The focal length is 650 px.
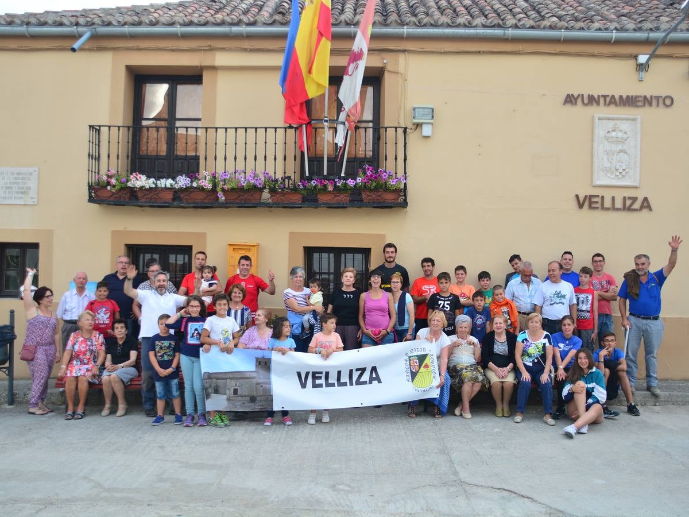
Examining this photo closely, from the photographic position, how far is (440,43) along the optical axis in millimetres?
9863

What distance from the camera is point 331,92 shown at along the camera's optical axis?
10.5 metres

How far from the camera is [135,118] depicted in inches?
419

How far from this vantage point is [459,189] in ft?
32.3

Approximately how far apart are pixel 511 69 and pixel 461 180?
186 centimetres

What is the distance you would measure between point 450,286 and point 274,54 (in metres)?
4.47

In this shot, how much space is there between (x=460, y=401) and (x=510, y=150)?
3894 mm

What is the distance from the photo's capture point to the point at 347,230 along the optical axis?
9.88m

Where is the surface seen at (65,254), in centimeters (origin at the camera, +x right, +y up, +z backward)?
(-433, 6, -1001)

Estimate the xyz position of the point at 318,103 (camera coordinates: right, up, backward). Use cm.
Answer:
(-42, 253, -1053)

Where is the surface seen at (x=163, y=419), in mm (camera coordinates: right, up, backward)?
(-2206, -1955, -7853)

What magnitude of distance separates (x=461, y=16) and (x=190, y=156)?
4813 mm

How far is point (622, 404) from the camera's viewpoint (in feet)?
28.1

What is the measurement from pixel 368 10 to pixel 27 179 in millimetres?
5833

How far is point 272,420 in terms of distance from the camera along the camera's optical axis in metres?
7.83

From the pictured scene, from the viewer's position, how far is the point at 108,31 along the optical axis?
991 centimetres

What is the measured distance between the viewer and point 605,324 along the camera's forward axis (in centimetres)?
917

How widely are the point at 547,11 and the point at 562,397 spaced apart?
6.14m
